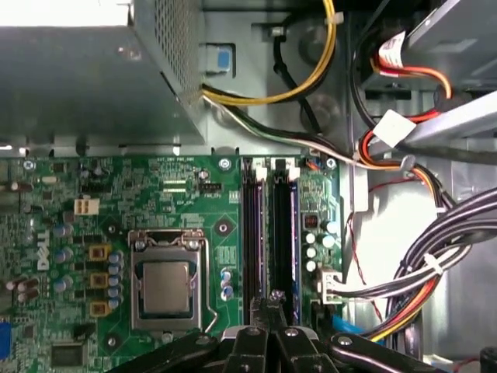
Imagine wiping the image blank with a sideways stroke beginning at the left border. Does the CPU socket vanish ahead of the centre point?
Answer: Yes
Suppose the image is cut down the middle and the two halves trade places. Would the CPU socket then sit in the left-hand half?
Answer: No
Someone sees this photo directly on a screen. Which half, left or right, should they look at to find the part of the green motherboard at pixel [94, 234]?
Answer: Left
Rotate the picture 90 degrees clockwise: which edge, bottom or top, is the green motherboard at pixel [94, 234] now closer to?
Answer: Top
